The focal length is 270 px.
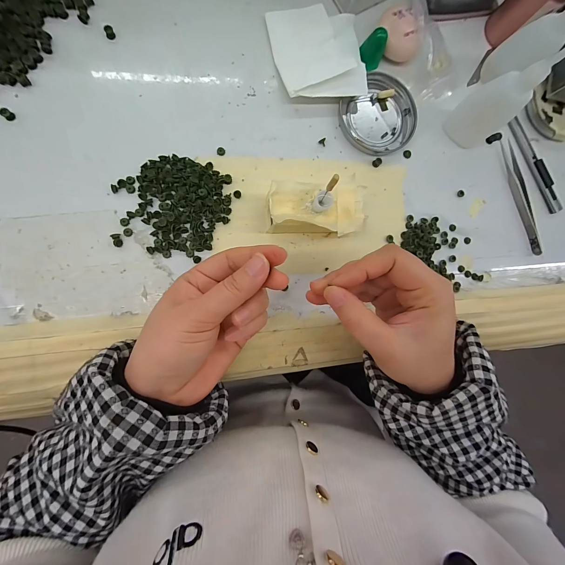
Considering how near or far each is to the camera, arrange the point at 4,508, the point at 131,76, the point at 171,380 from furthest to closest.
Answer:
the point at 131,76 → the point at 4,508 → the point at 171,380

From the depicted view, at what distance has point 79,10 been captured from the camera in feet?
0.748

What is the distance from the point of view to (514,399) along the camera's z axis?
1.595 metres

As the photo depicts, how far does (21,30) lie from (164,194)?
0.166 meters

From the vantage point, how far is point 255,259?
0.172 metres

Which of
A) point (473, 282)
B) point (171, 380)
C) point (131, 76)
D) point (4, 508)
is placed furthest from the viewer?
point (473, 282)

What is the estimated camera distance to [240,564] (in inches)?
5.64

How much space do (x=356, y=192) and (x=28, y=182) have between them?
272 millimetres

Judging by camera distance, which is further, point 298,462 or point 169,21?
point 169,21

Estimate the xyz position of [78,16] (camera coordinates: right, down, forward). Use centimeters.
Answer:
(-17.2, -22.4, 22.8)

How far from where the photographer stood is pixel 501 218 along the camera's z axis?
0.293 m

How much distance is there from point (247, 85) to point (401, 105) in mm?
156

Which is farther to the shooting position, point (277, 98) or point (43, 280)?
point (277, 98)

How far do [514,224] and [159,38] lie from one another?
1.311 ft

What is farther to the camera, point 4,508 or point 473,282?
point 473,282

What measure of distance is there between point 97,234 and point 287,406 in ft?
0.823

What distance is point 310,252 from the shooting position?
25.7cm

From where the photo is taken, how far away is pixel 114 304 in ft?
0.744

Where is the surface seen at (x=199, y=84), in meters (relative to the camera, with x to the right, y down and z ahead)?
(-0.075, -0.180, 0.245)

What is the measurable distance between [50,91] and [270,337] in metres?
0.280

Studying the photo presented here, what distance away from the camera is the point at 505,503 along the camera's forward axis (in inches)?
9.47

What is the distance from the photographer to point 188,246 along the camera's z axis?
236 millimetres

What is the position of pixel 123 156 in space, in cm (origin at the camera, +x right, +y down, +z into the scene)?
(-13.6, -10.8, 23.1)
